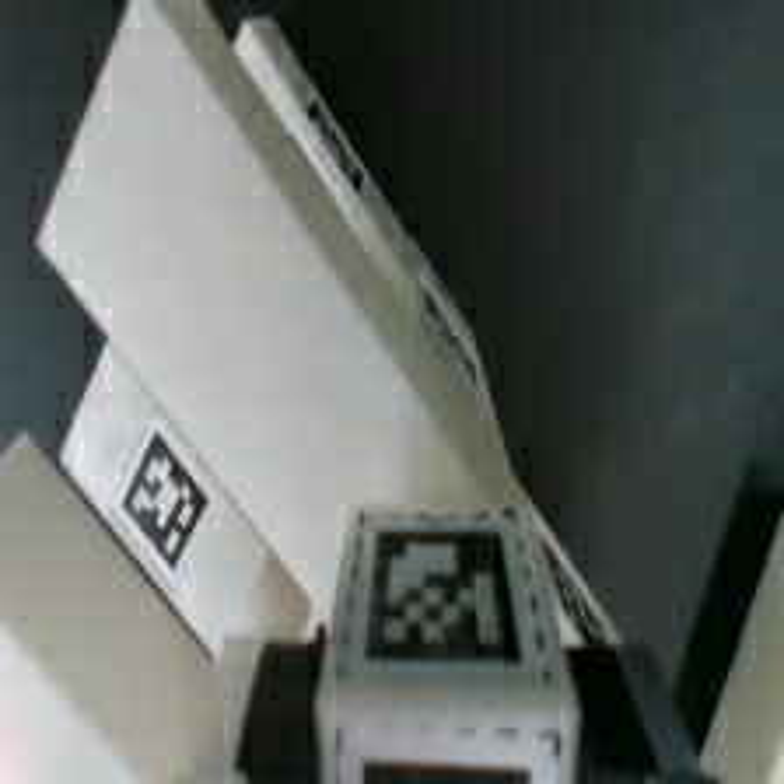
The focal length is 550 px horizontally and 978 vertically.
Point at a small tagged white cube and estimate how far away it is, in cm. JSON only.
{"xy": [446, 659], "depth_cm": 6.5}
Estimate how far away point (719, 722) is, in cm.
21.9
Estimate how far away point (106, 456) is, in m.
0.173
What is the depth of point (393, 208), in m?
0.190
